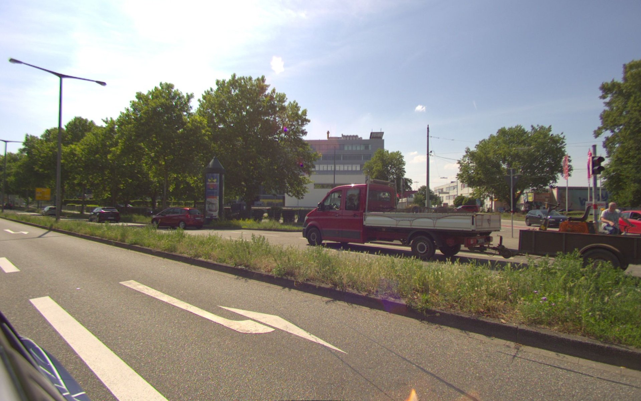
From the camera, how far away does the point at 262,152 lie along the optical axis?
3409 centimetres

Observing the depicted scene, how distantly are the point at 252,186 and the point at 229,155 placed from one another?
19.9 feet

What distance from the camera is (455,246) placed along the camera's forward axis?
883cm

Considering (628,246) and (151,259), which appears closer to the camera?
(628,246)

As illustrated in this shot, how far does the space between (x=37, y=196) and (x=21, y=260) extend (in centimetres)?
8429

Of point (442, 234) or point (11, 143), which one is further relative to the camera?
point (11, 143)

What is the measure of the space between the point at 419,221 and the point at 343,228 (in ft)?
9.60

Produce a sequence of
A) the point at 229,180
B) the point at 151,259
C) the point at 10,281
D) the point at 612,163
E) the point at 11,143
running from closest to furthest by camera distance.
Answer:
the point at 10,281 → the point at 151,259 → the point at 229,180 → the point at 11,143 → the point at 612,163

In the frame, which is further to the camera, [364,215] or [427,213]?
[364,215]

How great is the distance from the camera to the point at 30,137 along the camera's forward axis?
6038cm

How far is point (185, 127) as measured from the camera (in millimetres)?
30229

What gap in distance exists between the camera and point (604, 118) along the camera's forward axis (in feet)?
175

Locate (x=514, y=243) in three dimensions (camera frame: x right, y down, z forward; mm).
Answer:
(5329, 1156, 8916)

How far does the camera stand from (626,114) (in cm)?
5066

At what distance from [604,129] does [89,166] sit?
72692 millimetres

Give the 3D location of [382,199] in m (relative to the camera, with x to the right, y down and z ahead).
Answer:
(2.14, 0.00, 10.65)

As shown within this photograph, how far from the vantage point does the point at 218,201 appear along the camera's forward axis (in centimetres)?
2608

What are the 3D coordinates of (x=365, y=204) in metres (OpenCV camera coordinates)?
(1.68, 0.15, 11.29)

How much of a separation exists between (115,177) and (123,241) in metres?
31.6

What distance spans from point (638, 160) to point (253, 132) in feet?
176

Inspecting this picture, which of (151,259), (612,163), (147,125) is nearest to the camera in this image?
(151,259)

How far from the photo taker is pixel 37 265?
8.26 m

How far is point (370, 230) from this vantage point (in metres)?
10.8
